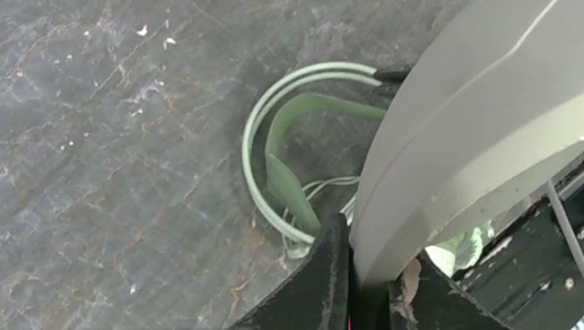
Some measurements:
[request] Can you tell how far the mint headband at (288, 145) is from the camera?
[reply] 53.8 cm.
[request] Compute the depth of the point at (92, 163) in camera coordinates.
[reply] 50.4 cm.
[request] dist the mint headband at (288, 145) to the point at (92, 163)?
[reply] They're about 16.7 cm apart.
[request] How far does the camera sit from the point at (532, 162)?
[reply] Roughly 7.7 cm from the viewpoint.
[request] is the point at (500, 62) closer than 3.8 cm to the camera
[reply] no
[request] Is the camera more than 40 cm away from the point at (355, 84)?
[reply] yes
